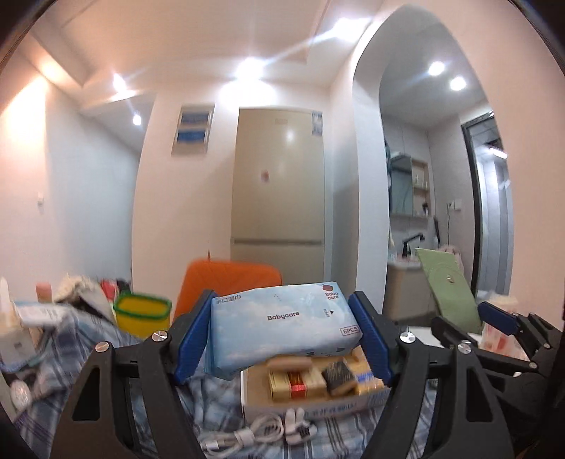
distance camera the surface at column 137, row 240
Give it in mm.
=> 1546
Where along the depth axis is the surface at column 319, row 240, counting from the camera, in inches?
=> 48
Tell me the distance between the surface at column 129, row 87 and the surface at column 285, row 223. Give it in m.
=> 2.26
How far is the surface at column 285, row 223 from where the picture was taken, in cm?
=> 119
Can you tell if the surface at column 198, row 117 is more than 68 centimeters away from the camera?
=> yes
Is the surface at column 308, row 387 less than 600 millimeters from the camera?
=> yes
